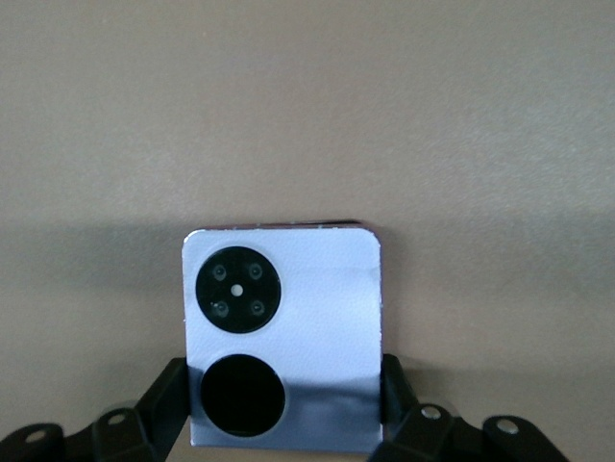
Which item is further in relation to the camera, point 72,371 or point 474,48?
point 72,371

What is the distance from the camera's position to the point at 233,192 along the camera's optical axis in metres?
0.152

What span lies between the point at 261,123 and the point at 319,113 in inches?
0.92

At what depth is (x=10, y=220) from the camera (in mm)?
168

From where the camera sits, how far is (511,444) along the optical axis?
93 mm

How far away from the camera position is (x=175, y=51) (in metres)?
0.152

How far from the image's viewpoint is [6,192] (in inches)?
6.58

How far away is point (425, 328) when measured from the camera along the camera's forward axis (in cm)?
14.4

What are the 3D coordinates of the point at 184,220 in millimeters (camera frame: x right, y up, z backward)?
(-52, 5, -156)

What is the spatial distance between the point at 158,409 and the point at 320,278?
0.220ft

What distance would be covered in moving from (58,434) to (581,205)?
182mm

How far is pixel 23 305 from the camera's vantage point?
169mm

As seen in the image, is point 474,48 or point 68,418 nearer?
point 474,48

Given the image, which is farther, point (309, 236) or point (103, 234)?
point (103, 234)

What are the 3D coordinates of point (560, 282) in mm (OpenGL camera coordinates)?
(93, -18, -136)

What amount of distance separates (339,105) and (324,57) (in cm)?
2.0

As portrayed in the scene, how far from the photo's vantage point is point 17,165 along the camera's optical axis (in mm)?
166

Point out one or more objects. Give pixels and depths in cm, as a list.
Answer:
- phone [282,332]: 13.2 cm
